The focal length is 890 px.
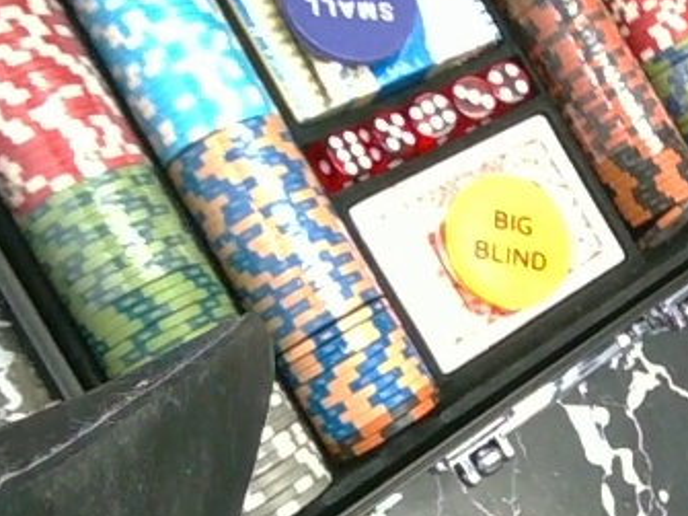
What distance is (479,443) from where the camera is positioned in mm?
288

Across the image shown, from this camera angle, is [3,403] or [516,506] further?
[516,506]

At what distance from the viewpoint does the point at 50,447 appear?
0.326 feet

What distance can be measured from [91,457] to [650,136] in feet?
0.897

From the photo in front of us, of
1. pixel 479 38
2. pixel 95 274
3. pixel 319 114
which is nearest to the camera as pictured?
pixel 95 274

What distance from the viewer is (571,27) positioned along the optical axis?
0.329 meters

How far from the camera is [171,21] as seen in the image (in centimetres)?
28.2

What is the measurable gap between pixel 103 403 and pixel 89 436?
12 mm

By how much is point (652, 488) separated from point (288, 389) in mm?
162

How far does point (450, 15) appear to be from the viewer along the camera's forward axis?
0.333 meters

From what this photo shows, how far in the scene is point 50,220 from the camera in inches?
10.40

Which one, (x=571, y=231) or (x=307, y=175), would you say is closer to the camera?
(x=307, y=175)

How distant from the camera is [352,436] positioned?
0.273 m

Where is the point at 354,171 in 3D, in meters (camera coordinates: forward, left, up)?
(0.309, -0.005, 0.029)

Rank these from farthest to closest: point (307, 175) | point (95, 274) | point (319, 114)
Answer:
point (319, 114) → point (307, 175) → point (95, 274)

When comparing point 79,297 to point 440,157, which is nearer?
point 79,297

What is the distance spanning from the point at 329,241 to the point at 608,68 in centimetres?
13.3

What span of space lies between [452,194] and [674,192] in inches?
3.37

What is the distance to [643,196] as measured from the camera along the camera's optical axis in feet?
1.066

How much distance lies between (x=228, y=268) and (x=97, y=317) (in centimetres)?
4.0

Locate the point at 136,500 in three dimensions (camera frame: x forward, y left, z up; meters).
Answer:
(0.110, 0.023, -0.028)

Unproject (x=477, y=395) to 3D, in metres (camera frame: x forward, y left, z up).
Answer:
(0.285, -0.043, -0.044)

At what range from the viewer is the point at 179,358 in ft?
0.428
